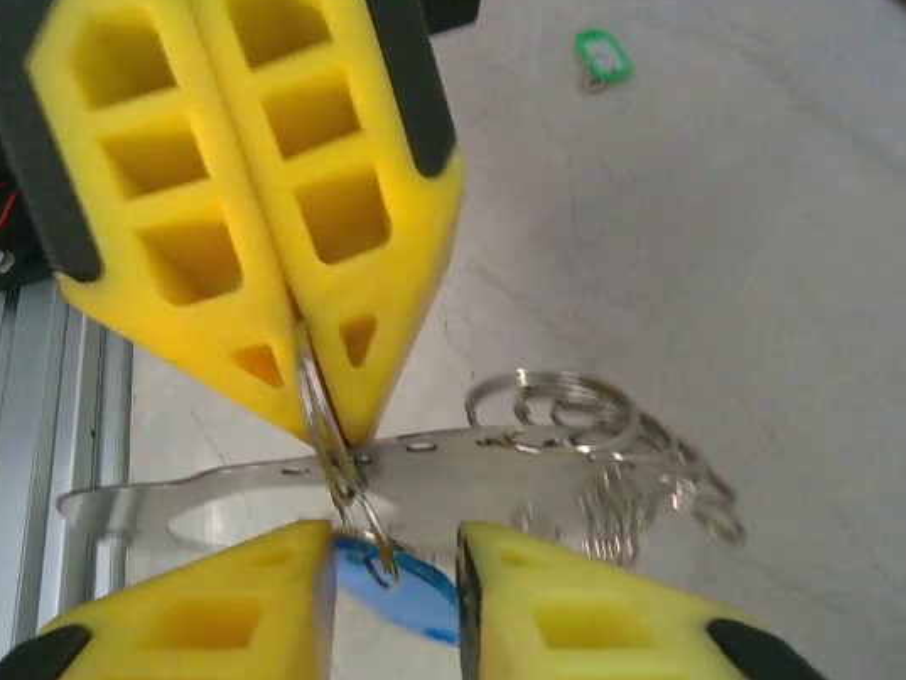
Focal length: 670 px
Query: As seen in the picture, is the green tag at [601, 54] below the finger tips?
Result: No
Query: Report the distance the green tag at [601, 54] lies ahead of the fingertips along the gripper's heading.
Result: 33.0 cm
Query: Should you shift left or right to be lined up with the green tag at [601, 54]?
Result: Right
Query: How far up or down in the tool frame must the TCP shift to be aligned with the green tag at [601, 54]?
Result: Up: 3.5 cm
